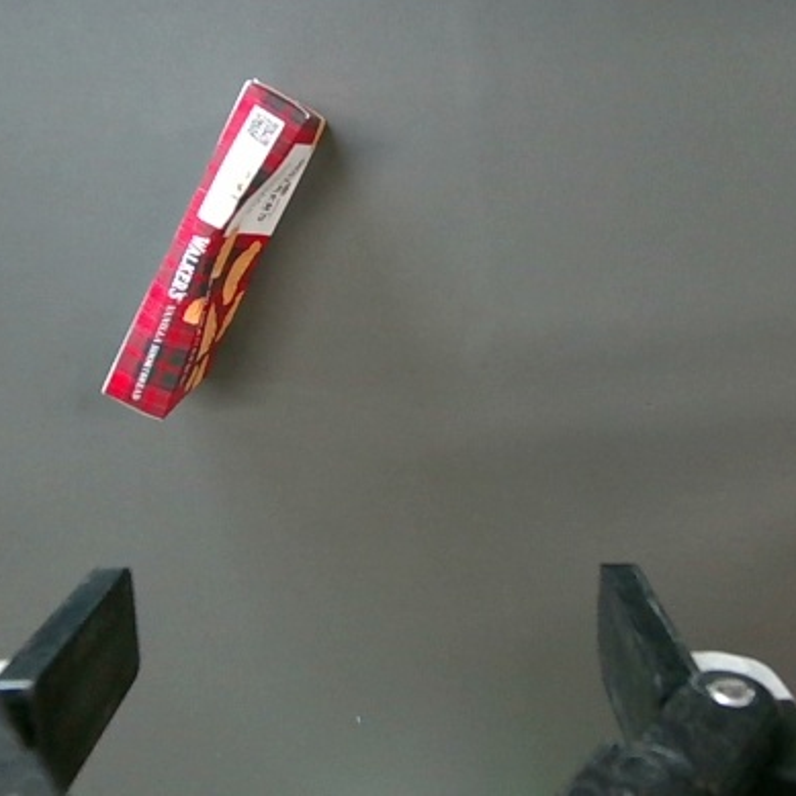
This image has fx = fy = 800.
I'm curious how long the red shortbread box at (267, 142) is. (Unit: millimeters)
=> roughly 211 mm
